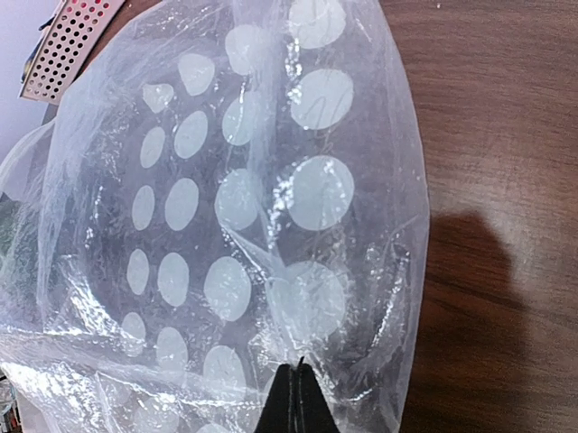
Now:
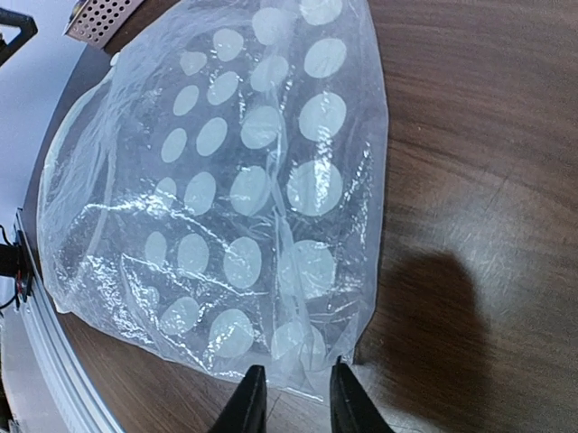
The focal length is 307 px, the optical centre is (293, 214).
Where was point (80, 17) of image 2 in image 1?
[31, 77]
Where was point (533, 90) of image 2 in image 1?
[540, 153]
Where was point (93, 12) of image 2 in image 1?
[43, 69]
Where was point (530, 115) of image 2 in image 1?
[536, 197]
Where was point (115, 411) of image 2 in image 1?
out of view
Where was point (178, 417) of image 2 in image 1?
out of view
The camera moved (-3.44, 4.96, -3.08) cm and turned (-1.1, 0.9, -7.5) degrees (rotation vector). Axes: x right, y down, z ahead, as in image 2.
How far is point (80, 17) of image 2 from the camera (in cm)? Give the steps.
In image 1: (31, 77)
Lens distortion: too large to triangulate
Estimated depth: about 33.9 cm
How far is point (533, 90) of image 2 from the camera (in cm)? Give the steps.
In image 1: (540, 153)
Lens distortion: too large to triangulate
Estimated depth: about 10.9 cm
